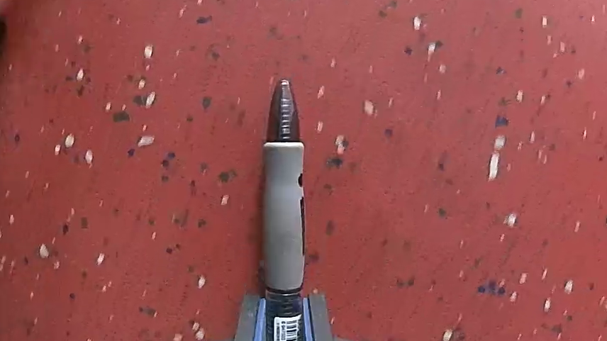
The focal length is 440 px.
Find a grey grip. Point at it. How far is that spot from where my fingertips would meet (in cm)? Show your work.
Where the fingertips would meet: pixel (288, 315), depth ≈ 12.9 cm
Grey grip: pixel (282, 226), depth ≈ 11.1 cm
Ahead = object depth - fingertip depth = 11.1 - 12.9 = -1.8 cm
Right of the fingertips ≈ -0.2 cm
Down from the fingertips ≈ -2.9 cm
Straight-line distance = sqrt(ahead^2 + right^2 + down^2) = sqrt((-1.8)^2 + (-0.2)^2 + (-2.9)^2) = 3.4 cm
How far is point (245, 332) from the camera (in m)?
0.10
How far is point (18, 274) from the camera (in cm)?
12.3
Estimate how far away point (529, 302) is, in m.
0.12
